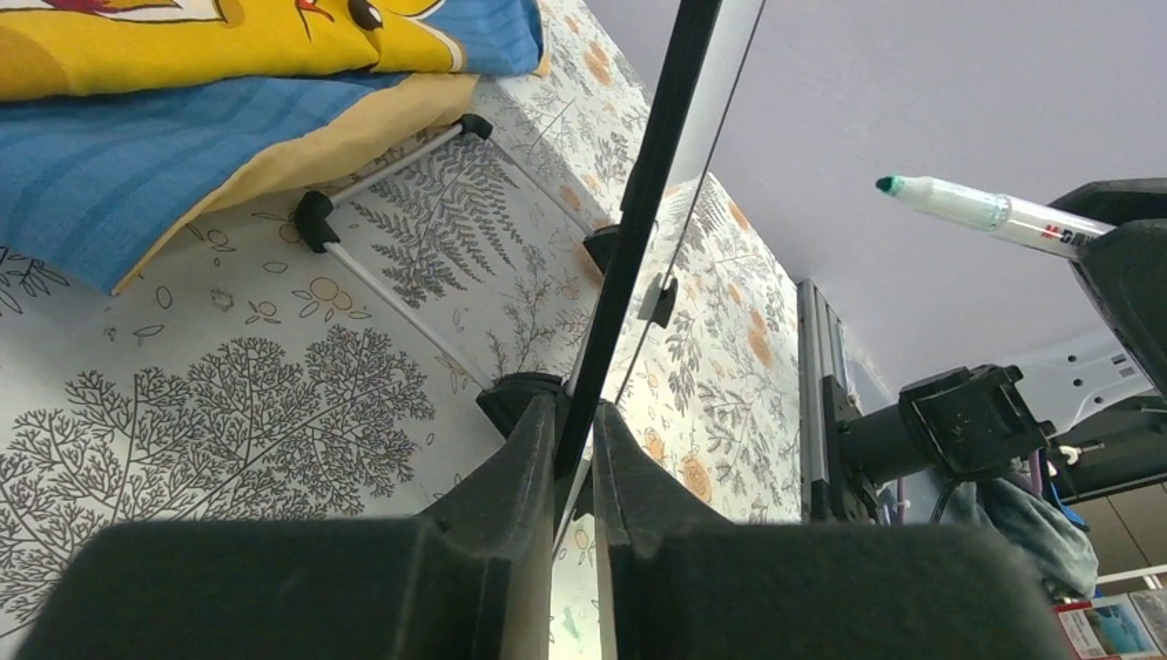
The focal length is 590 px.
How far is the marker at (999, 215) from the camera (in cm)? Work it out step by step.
True size ≈ 5.4 cm
Opposite edges: (876, 181), (1089, 241)
Size in the image = √((1089 - 876)² + (241 - 181)²) = 221 px
Distance from the camera = focal length × true size / size in the image = 590 × 5.4 / 221 = 14.4 cm
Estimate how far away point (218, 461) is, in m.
0.17
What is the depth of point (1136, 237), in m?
0.13
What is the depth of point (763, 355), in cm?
53.9
